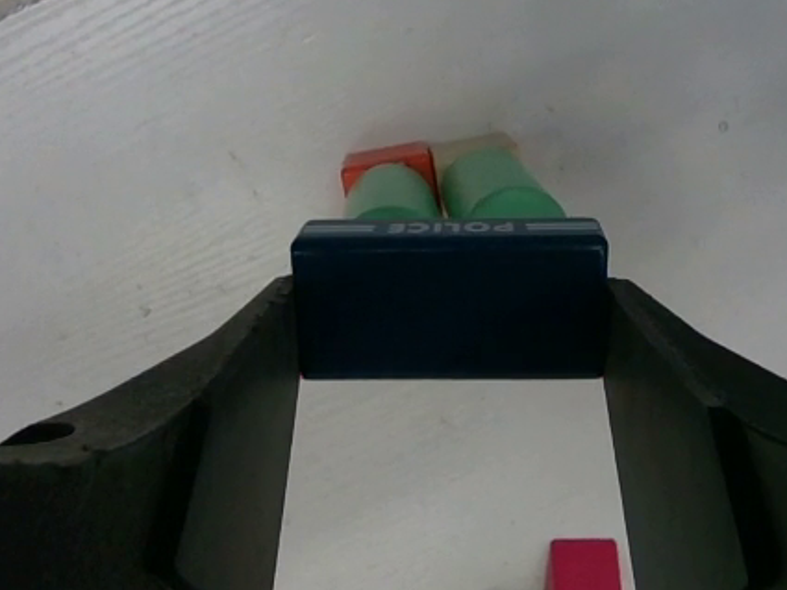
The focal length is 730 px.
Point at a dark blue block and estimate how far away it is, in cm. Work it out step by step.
Location: (400, 300)
Edges: (450, 221), (450, 376)
Span in pixels = 376 - 221 = 155 px
True span ≈ 3.0 cm
Depth = focal length · true span / span in pixels = 730 · 3.0 / 155 = 14.1 cm
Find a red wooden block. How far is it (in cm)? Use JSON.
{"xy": [417, 152], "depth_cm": 24.5}
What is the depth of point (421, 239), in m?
0.136
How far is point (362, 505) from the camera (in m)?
0.297
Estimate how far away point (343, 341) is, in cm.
13.8
